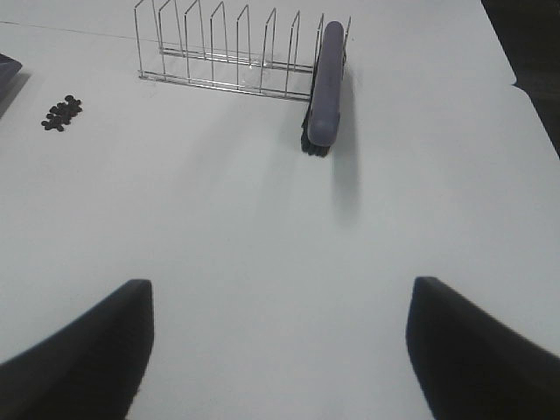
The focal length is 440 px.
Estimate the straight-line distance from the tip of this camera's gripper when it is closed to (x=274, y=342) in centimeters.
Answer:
28.5

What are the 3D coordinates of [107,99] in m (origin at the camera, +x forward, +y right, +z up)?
(0.631, -0.247, 0.137)

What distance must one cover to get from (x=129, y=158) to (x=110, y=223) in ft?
0.348

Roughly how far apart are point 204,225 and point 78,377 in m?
0.410

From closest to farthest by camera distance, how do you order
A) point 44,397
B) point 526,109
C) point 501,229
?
point 44,397
point 501,229
point 526,109

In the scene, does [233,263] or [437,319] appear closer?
[437,319]

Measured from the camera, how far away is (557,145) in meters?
0.616

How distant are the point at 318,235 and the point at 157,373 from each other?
1.238 ft

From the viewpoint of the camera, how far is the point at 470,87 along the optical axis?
2.340 feet

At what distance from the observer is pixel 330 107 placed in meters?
0.419

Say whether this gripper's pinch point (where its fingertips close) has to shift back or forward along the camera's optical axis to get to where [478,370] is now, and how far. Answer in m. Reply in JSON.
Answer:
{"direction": "back", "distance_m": 0.045}

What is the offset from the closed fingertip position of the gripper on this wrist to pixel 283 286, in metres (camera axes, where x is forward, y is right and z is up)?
(0.308, 0.003, -0.059)

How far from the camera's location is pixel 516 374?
0.075 meters

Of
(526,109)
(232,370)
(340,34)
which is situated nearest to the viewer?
(232,370)

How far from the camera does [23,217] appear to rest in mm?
470

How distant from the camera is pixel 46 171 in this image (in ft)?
1.705

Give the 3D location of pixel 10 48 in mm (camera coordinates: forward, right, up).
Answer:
(713, -436, 236)

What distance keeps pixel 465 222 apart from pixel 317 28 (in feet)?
1.633

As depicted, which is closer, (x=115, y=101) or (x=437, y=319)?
(x=437, y=319)

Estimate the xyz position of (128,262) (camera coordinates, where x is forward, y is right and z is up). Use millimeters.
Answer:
(438, -151, -67)

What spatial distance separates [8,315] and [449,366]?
1.362 feet

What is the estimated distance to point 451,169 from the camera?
1.858ft

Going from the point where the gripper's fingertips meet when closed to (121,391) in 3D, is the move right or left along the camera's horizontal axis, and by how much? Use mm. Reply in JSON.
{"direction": "left", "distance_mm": 30}

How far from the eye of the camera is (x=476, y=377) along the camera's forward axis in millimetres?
76

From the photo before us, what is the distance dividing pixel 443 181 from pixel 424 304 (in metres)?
0.483

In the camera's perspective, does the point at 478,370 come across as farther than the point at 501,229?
No

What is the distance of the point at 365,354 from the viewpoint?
0.385 m
